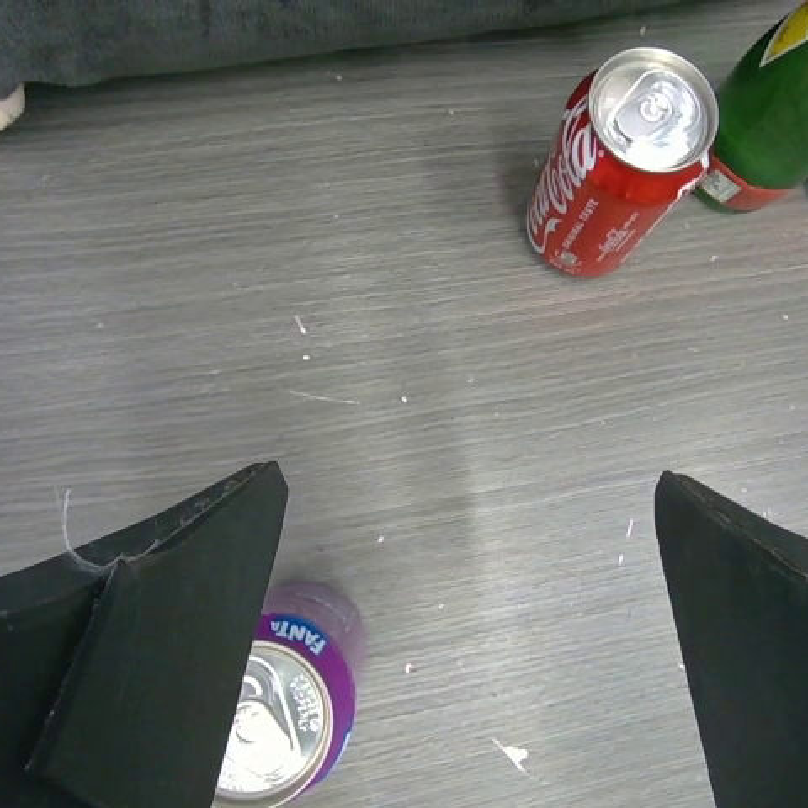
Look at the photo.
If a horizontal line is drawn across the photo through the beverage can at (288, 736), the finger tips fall above it.
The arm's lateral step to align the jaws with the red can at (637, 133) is 64 mm right.
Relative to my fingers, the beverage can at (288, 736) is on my left.
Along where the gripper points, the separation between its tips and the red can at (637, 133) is 165 mm.
